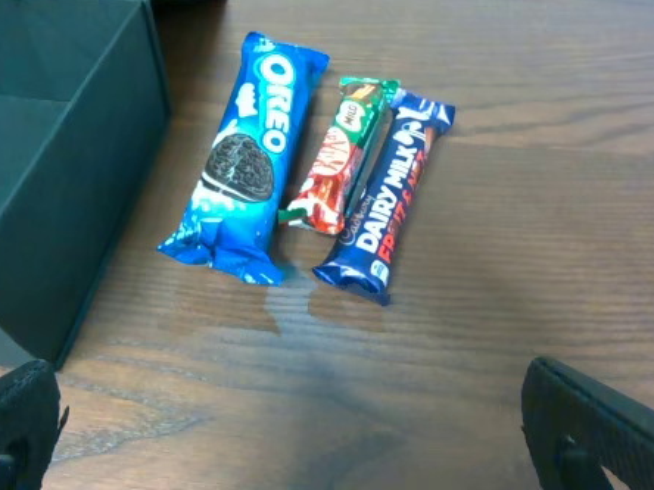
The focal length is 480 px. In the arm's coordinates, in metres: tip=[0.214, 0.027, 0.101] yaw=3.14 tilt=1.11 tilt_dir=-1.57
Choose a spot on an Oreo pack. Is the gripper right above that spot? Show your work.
Oreo pack: pixel (240, 159)
Spot straight below the gripper: below the picture
Gap right in the picture ≈ -0.022 m
Gap up in the picture ≈ 0.140 m
Picture right, in the arm's axes = (cos(yaw), sin(yaw)) = (cos(3.14), sin(3.14)) = (-1.000, 0.002)
Picture up, in the arm's axes = (-sin(yaw), cos(yaw)) = (-0.002, -1.000)
Move = gap right × picture right + gap up × picture up = -0.022 × (-1.000, 0.002) + 0.140 × (-0.002, -1.000) = (0.022, -0.140) m
New position = tip + move = (0.214, 0.027) + (0.022, -0.140) = (0.236, -0.113) m
Distance to move = √(0.022² + (-0.140)²) = 0.142 m
Lined up (within 0.02 m)? 0.142 ≥ 0.02, so no
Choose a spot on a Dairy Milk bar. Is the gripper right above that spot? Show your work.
Dairy Milk bar: pixel (394, 187)
Spot straight below the gripper: below the picture
Gap right in the picture ≈ 0.056 m
Gap up in the picture ≈ 0.139 m
Picture right, in the arm's axes = (cos(yaw), sin(yaw)) = (cos(3.14), sin(3.14)) = (-1.000, 0.002)
Picture up, in the arm's axes = (-sin(yaw), cos(yaw)) = (-0.002, -1.000)
Move = gap right × picture right + gap up × picture up = 0.056 × (-1.000, 0.002) + 0.139 × (-0.002, -1.000) = (-0.056, -0.139) m
New position = tip + move = (0.214, 0.027) + (-0.056, -0.139) = (0.158, -0.112) m
Distance to move = √((-0.056)² + (-0.139)²) = 0.150 m
Lined up (within 0.02 m)? 0.150 ≥ 0.02, so no
